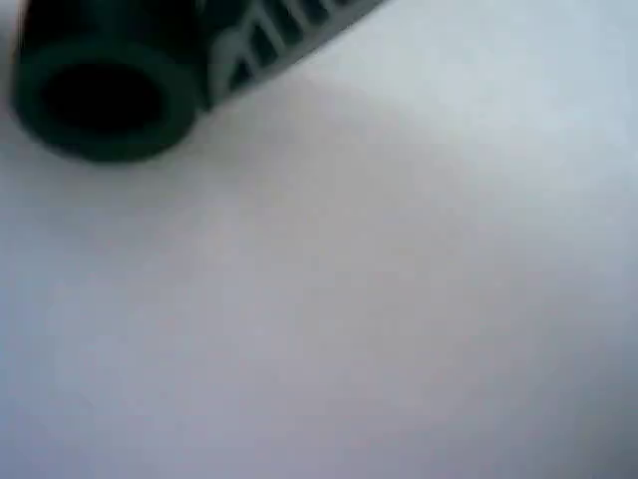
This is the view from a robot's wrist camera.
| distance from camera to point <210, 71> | 80 millimetres. |
